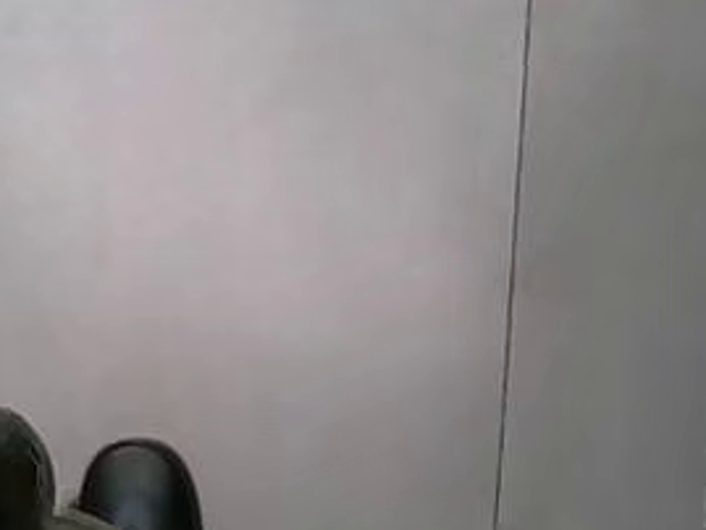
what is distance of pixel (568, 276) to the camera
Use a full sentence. The z-distance from the camera to pixel (568, 276) is 62.7 centimeters.
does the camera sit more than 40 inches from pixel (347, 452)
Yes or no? No
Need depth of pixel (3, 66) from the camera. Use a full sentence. In camera coordinates, pixel (3, 66) has a depth of 60.3 centimeters.
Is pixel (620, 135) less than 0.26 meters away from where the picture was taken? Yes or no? No
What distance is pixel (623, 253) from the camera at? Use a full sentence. From where the picture was taken, pixel (623, 253) is about 63.0 centimeters away.
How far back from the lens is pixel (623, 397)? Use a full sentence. Looking through the camera, pixel (623, 397) is about 62.6 centimeters away.
